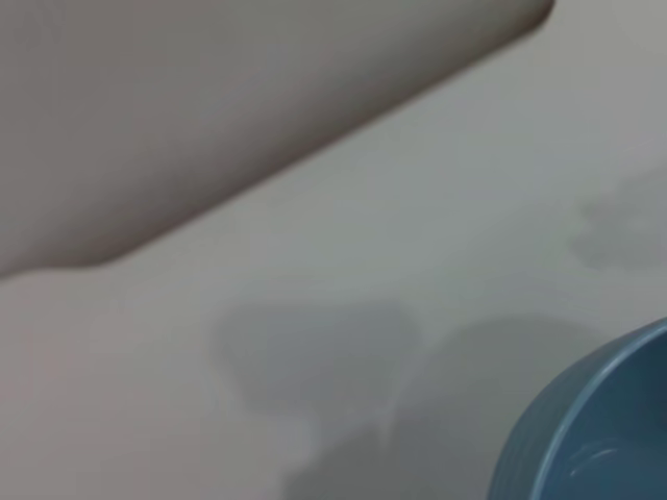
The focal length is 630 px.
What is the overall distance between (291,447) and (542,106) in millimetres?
258

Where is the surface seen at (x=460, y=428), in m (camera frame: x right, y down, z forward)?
(0.065, 0.085, 0.309)

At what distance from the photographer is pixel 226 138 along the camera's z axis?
388 millimetres

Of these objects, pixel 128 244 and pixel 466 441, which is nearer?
pixel 466 441

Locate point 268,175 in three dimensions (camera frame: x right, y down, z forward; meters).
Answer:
(-0.040, -0.053, 0.438)

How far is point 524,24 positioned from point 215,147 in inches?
9.97

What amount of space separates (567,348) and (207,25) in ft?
0.789

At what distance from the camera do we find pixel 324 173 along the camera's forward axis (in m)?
0.392

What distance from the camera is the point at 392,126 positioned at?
1.330ft

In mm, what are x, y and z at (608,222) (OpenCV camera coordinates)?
(155, -17, 354)

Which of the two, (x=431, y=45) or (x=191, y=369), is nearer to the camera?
(x=191, y=369)

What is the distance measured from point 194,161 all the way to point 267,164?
0.187ft

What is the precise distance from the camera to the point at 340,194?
383 mm

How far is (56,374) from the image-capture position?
340 mm

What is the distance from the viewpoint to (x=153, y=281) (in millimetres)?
365

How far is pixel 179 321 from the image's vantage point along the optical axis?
35.1 cm

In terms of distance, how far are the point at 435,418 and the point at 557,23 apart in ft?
0.937

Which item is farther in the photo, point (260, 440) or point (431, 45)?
point (431, 45)

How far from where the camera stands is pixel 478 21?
43.8 cm

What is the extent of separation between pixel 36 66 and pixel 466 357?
0.802ft

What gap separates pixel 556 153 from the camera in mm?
383
